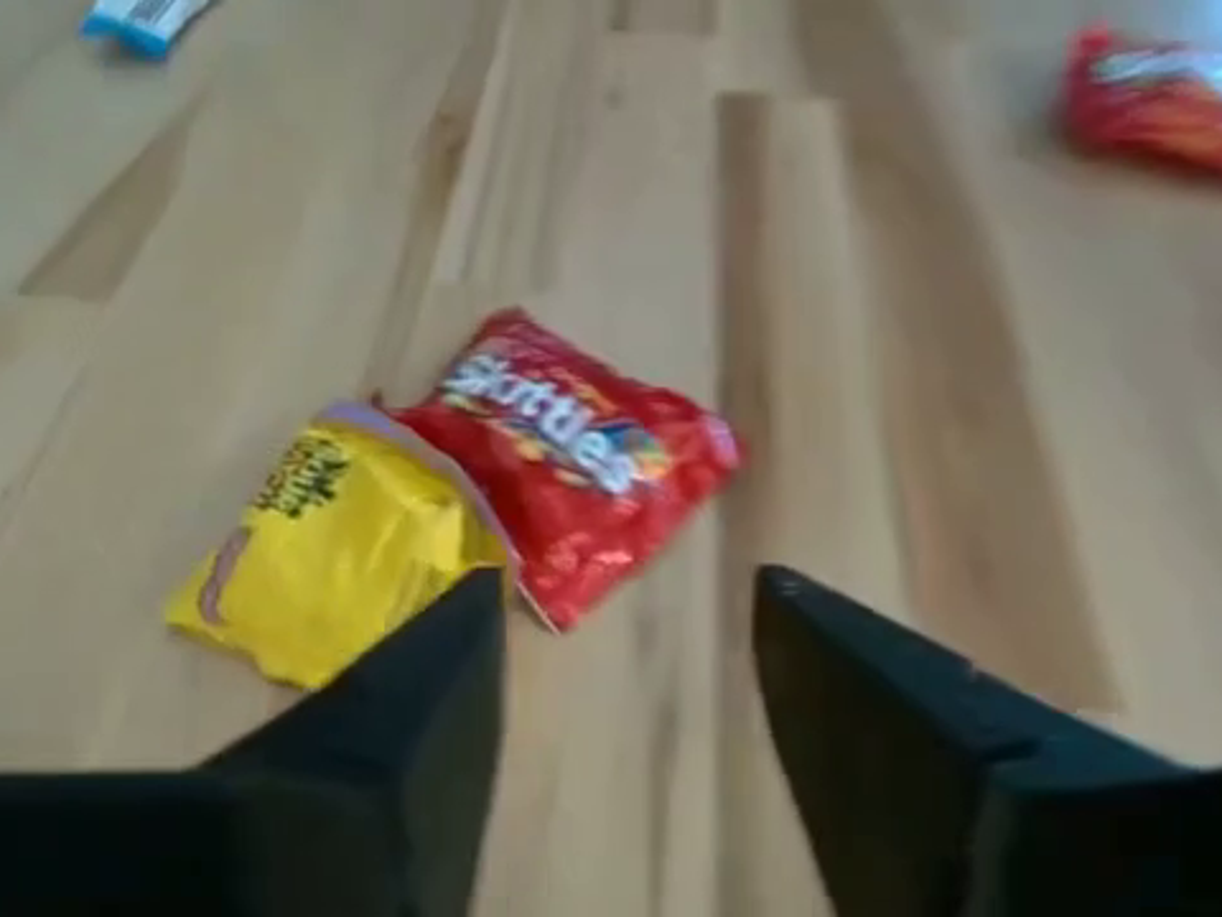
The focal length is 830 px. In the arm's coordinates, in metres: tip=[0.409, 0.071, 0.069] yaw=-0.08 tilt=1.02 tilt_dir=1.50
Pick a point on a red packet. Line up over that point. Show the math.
Red packet: pixel (1172, 103)
Where the gripper would land: (620, 775)
Gap right in the image ~ 0.195 m
Gap up in the image ~ 0.216 m
Image right, in the arm's axes = (cos(yaw), sin(yaw)) = (cos(-0.08), sin(-0.08)) = (0.997, -0.080)
Image up, in the arm's axes = (-sin(yaw), cos(yaw)) = (0.080, 0.997)
Move = gap right * image right + gap up * image up = 0.195 * (0.997, -0.080) + 0.216 * (0.080, 0.997) = (0.212, 0.200) m
Goal = tip + move = (0.409, 0.071) + (0.212, 0.200) = (0.621, 0.271) m
Length of the move = sqrt(0.212**2 + 0.200**2) = 0.291 m
Lined up to begin with (within 0.02 m)? 0.291 >= 0.02, so no
